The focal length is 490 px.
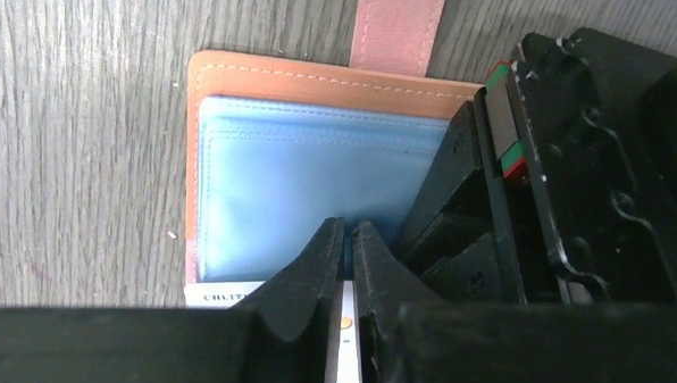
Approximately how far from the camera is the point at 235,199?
0.466 feet

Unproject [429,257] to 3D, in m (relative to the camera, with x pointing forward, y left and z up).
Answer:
(0.134, -0.025, -0.018)

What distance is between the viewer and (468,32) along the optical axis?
0.429ft

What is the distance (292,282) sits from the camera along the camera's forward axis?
3.69 inches

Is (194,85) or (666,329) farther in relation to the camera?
(194,85)

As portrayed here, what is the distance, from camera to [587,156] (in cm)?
9.3

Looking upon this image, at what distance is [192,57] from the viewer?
124mm

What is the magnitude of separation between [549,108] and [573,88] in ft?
0.036

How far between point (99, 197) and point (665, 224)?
0.140 meters

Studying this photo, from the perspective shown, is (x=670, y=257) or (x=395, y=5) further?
(x=395, y=5)

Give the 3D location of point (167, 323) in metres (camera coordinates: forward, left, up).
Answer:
(0.034, 0.012, -0.009)

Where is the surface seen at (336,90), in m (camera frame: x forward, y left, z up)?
(0.132, 0.000, 0.027)

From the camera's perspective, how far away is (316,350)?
0.077m

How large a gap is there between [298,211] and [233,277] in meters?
0.030

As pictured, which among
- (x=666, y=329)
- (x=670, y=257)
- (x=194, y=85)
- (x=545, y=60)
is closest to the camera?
(x=666, y=329)

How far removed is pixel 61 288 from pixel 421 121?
12.4cm

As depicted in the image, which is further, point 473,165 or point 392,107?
point 392,107

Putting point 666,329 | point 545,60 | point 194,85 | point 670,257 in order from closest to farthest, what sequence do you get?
point 666,329 → point 670,257 → point 545,60 → point 194,85

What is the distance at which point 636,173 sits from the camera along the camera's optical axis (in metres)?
0.088

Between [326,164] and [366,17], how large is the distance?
0.137ft

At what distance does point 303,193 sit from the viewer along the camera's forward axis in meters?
0.144

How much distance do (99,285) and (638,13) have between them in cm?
18.2

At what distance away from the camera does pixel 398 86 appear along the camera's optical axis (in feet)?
0.436
